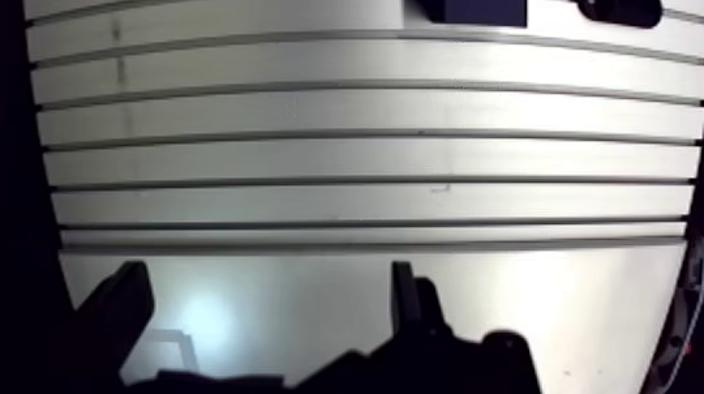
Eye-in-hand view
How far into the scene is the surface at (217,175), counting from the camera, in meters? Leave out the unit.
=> 0.52
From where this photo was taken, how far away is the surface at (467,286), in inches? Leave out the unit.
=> 22
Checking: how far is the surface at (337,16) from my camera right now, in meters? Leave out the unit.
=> 0.46
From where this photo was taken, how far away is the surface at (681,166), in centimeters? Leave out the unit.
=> 51
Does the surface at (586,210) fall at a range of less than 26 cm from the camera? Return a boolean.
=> False
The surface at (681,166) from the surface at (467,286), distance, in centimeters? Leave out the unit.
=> 31
